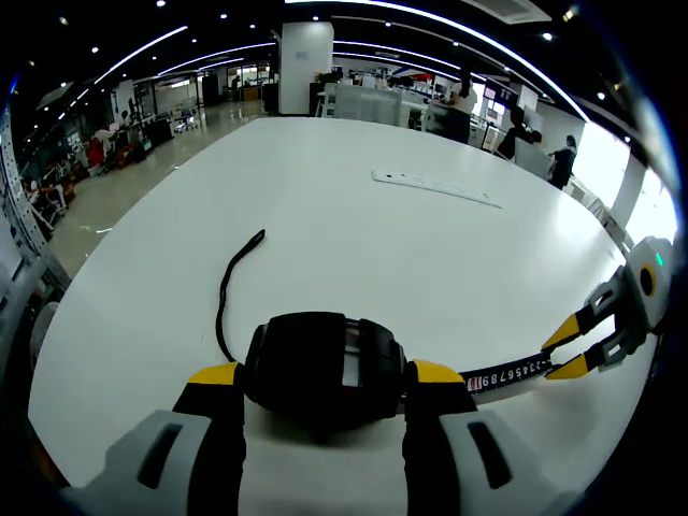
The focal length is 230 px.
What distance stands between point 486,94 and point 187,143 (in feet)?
15.88

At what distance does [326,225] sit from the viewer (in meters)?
0.27

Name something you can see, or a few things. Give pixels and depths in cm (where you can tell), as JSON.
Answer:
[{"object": "thin black cord", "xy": [223, 288]}, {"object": "tape measure", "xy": [324, 355], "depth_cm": 8.1}]

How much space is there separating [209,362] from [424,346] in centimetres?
17.5

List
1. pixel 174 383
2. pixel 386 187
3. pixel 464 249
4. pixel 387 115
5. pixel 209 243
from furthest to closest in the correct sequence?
pixel 387 115
pixel 386 187
pixel 464 249
pixel 209 243
pixel 174 383

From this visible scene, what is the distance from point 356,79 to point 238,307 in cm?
597.2

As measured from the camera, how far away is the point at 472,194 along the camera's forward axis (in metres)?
0.40

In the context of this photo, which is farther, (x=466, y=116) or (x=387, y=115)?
(x=466, y=116)

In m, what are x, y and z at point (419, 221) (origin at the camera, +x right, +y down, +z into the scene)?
(0.117, -0.054, 0.299)

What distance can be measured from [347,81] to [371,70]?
94.3 centimetres

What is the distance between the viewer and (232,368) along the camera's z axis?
0.291 feet

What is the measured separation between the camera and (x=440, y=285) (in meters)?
0.22

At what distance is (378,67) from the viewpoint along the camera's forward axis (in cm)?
417.0

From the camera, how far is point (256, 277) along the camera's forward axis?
0.686 ft

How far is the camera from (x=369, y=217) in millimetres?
294

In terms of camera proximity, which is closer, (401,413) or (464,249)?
(401,413)

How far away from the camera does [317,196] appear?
1.057 ft

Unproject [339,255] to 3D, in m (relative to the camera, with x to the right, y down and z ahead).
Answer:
(0.004, -0.005, 0.239)
